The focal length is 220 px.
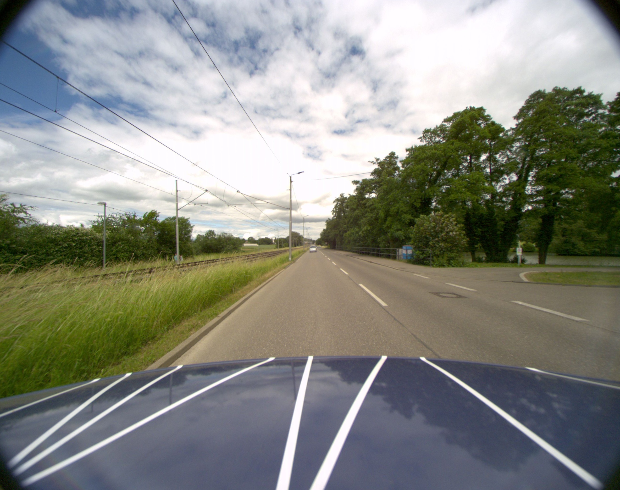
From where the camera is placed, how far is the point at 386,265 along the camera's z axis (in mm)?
17273

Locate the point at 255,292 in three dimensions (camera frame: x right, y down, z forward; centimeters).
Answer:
(-203, 161, 786)

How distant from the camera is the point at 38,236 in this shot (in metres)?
16.8

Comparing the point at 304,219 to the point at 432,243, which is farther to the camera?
the point at 304,219

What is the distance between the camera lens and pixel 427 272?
13.1 meters

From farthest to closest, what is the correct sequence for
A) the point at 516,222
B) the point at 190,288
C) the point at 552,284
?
the point at 516,222
the point at 552,284
the point at 190,288

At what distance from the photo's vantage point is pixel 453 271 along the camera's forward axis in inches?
525

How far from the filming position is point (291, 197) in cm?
2190

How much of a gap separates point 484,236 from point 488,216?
2648mm

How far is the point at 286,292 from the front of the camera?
7.78 meters

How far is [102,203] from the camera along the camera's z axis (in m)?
16.6

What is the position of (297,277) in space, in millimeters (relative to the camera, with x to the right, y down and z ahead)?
(-703, 1578, 11256)

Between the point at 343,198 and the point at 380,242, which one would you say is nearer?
the point at 380,242

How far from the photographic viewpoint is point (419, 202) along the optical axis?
20585mm

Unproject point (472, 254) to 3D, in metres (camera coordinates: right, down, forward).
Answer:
(20.23, 0.93, 27.39)

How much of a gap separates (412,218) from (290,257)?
40.7 feet

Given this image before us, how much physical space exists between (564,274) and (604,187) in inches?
675

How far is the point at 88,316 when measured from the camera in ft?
9.68

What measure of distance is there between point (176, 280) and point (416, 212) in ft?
78.8

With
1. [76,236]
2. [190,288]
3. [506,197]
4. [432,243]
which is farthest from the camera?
[506,197]

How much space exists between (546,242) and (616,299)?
943 inches

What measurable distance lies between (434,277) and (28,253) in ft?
90.8

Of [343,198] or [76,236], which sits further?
[343,198]
